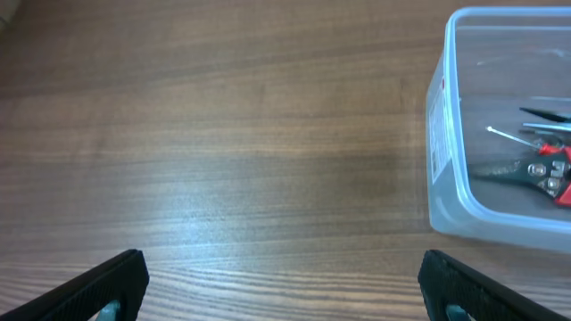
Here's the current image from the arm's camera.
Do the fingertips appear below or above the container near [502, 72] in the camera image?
below
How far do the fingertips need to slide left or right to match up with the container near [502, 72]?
24.8 cm right
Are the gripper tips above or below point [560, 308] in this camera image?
above
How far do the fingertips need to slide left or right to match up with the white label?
13.1 cm right
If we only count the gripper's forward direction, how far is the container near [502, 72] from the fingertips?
about 26.9 cm
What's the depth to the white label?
about 24.2 cm
